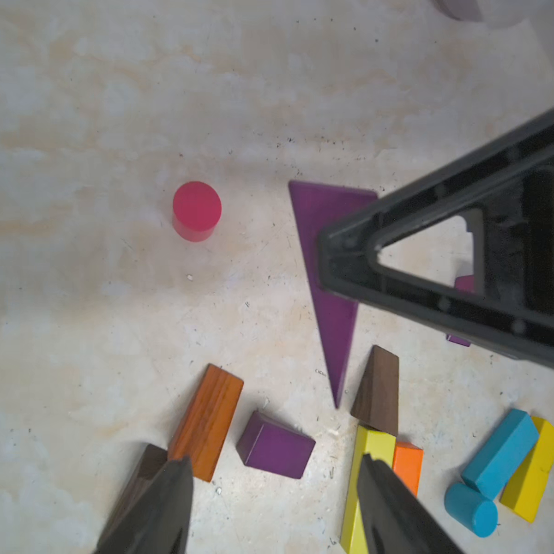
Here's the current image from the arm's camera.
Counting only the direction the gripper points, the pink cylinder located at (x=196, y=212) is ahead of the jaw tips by 13 cm.
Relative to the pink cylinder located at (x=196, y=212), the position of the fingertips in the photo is lower.
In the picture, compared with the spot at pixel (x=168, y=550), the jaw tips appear higher.
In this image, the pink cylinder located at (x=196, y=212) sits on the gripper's left.
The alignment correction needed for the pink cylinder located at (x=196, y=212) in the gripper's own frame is 4 cm to the left and 4 cm up.
